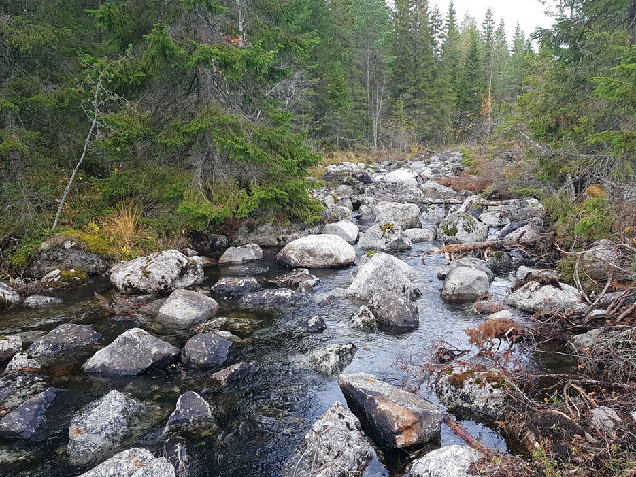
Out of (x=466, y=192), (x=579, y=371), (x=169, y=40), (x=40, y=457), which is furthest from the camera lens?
(x=466, y=192)

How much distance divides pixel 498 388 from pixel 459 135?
43410mm

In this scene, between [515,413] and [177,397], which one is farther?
[177,397]

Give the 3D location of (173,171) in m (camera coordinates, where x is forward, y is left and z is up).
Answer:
(11.45, 4.14, 1.91)

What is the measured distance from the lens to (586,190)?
10449 millimetres

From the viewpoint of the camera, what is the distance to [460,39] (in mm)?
74909

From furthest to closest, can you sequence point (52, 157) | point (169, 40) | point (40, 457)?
point (52, 157)
point (169, 40)
point (40, 457)

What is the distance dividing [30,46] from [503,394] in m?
12.4

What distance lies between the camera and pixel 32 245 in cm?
959

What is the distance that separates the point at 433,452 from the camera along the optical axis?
3.90 metres

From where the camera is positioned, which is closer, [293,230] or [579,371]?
[579,371]

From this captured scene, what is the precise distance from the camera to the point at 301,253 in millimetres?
10928

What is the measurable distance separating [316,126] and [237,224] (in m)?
20.9

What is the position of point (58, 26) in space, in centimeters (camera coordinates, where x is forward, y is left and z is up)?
(1143, 739, 604)

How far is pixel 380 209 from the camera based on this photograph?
15121 millimetres

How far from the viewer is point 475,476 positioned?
3.52 meters

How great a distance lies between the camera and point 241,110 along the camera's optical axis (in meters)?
12.0

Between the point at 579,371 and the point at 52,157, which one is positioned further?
the point at 52,157

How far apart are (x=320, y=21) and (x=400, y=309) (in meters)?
29.1

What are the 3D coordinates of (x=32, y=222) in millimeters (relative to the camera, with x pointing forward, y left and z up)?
(9964, 7061, 389)

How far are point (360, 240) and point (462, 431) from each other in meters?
8.30

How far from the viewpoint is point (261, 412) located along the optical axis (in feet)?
16.6

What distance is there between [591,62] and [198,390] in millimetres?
12414
